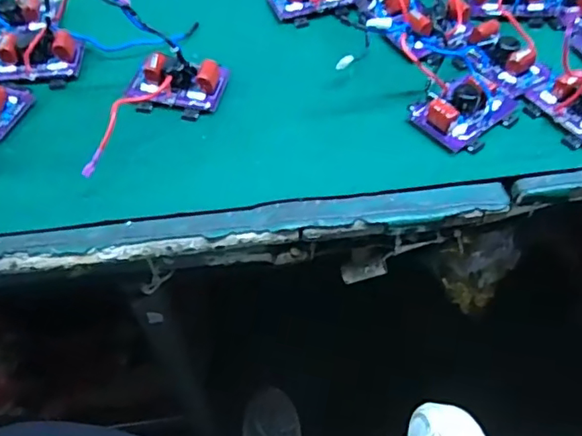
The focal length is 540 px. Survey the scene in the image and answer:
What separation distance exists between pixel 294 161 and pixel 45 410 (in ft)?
1.846

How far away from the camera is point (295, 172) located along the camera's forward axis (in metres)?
0.535

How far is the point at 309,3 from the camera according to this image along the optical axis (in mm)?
636

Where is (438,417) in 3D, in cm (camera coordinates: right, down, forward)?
(16.8, 22.7, 61.9)

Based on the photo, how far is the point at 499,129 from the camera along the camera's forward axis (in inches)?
20.54

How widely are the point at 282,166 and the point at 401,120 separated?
0.424ft

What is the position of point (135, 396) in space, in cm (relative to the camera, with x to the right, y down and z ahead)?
(-25.1, 28.8, 87.7)

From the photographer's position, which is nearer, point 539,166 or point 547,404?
point 539,166

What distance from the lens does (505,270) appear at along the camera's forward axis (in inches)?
47.14

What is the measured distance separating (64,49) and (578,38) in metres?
0.578

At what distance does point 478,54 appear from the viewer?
1.875 ft

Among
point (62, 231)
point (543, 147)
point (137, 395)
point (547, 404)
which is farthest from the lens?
point (547, 404)

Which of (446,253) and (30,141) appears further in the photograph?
(446,253)

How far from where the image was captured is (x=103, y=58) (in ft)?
1.971

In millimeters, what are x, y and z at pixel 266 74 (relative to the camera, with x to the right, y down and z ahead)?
(-26, -157, 585)

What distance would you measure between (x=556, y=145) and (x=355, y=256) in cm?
23.4

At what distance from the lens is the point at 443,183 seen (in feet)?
1.624

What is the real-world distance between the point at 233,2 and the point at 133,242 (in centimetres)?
35.8

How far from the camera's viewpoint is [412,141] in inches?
20.78

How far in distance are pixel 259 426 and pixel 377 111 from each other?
2.231ft

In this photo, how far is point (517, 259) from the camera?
47.12 inches

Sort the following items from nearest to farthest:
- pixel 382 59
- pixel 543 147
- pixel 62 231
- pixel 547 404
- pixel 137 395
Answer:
pixel 62 231 → pixel 543 147 → pixel 382 59 → pixel 137 395 → pixel 547 404

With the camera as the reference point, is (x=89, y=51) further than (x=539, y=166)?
Yes
